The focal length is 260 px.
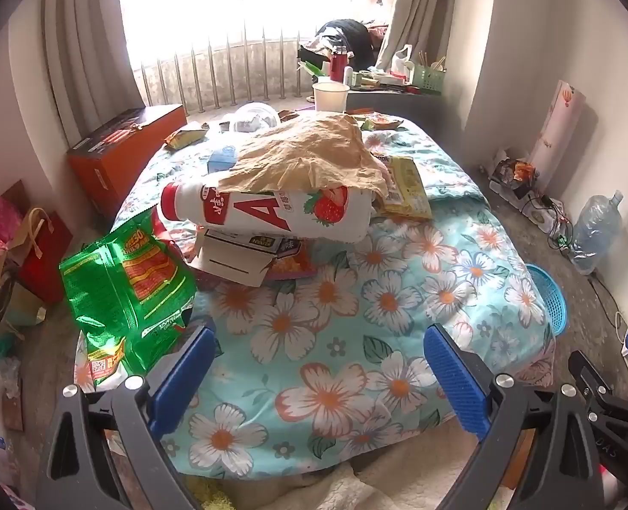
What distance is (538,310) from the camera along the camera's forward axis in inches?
9.07

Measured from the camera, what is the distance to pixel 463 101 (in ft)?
3.487

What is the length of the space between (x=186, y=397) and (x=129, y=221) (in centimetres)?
28.5

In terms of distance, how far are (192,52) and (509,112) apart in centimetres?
237.7

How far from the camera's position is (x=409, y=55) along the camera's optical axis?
99.0 cm

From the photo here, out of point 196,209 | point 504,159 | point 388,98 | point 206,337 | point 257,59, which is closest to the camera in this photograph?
point 206,337

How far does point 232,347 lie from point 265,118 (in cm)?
35.7

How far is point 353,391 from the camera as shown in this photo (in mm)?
195

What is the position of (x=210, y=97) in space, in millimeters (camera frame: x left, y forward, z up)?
(929, 1901, 1396)

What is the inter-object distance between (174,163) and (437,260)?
1.472ft

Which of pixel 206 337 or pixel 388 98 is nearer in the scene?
pixel 206 337

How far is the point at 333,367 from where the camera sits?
21.2 cm

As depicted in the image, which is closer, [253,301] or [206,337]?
[206,337]

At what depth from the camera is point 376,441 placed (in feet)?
0.600

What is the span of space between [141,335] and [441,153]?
1.763 feet

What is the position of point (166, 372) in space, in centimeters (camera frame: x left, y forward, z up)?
(5.0, 7.2, -3.9)

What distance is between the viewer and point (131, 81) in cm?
83.9

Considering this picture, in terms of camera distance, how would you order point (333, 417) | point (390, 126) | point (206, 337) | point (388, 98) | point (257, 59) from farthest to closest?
point (257, 59) > point (388, 98) > point (390, 126) > point (333, 417) > point (206, 337)

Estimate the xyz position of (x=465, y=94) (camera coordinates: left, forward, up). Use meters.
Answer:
(-0.800, 1.033, 0.861)

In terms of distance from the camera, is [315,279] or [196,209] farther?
[315,279]

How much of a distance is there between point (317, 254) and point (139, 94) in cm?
135.7

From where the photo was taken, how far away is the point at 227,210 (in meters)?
0.217

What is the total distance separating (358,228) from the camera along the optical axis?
0.221 meters
